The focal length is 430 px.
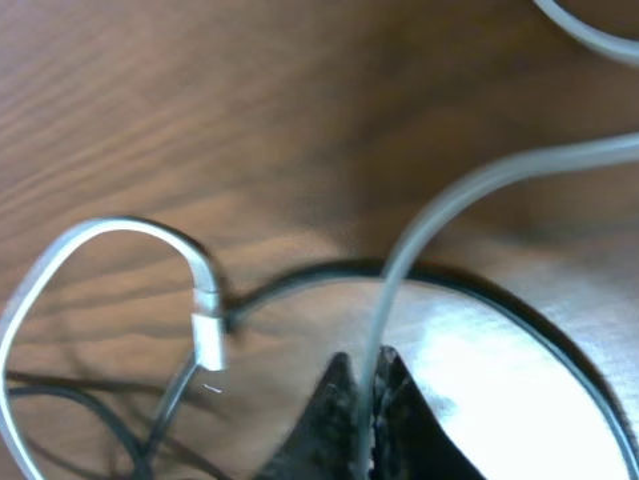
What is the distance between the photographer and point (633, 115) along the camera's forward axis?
10.1cm

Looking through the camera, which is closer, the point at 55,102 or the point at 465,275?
the point at 465,275

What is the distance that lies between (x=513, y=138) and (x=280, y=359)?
103mm

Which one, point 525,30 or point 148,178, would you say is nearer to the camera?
point 525,30

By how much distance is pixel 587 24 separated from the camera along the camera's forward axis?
0.10m

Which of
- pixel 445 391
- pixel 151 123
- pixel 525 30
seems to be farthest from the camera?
pixel 151 123

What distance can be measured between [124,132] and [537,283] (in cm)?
14.7

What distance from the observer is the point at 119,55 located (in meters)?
0.16

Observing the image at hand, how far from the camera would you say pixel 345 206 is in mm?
134

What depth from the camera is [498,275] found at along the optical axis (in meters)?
0.12

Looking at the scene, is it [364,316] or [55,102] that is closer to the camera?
[364,316]

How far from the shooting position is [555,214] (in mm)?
111

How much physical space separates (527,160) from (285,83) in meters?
0.07

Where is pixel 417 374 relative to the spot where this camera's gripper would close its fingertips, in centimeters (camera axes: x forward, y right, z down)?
(3.9, 2.3, 0.8)

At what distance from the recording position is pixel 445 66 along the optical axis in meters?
0.12

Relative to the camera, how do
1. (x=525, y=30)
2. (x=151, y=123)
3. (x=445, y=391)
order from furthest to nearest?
(x=151, y=123)
(x=445, y=391)
(x=525, y=30)

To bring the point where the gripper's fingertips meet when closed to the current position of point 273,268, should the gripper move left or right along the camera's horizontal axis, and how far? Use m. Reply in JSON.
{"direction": "left", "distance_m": 0.023}

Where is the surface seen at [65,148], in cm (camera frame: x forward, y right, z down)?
(17.3, -9.7, -3.5)

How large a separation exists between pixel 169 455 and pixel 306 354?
0.268ft

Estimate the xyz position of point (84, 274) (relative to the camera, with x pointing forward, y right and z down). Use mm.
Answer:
(181, -94, 14)

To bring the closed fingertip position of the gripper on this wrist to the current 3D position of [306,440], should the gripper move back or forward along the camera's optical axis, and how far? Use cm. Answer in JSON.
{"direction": "back", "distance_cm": 3.3}

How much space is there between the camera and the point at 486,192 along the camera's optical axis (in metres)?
0.12

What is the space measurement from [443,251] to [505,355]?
0.04 m

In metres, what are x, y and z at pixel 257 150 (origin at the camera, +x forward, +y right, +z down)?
(0.142, -0.020, -0.029)

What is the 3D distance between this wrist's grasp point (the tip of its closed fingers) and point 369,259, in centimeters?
4.9

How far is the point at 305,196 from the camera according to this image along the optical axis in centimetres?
13.8
